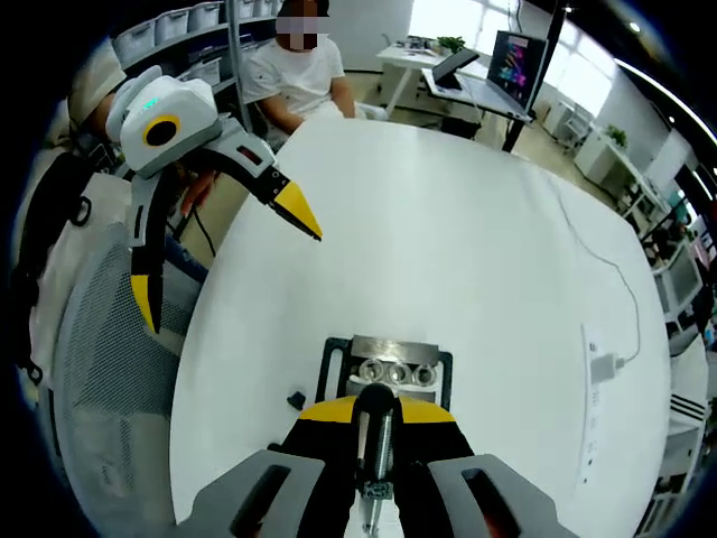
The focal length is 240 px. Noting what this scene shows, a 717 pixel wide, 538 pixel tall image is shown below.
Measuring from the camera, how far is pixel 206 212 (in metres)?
1.258

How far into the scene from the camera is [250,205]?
1.059 ft

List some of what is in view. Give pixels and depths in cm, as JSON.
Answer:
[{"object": "small dark rubber stopper", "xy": [375, 401], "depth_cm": 11.6}]

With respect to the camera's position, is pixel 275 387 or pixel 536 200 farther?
pixel 536 200

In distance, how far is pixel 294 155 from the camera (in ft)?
1.264

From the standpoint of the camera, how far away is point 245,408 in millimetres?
202

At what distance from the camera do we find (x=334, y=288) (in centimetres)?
27.1

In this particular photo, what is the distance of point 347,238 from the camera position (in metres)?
0.303

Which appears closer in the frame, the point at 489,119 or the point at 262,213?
the point at 262,213

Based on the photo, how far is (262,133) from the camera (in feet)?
2.447

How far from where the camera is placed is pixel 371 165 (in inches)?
14.90

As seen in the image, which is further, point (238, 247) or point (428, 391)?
point (238, 247)

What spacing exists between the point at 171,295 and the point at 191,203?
142 mm

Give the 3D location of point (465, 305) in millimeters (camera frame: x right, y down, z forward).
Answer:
(116, 25, 273)

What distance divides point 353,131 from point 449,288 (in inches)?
15.45

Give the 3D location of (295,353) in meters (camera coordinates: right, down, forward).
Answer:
(-0.079, 0.072, 0.234)

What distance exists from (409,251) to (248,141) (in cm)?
22.6

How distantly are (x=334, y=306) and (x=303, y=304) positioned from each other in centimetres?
3.6
